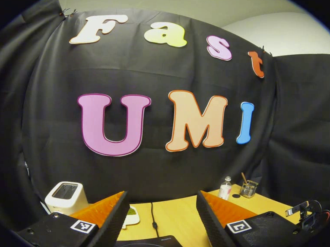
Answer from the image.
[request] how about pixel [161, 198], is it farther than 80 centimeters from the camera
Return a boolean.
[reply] False
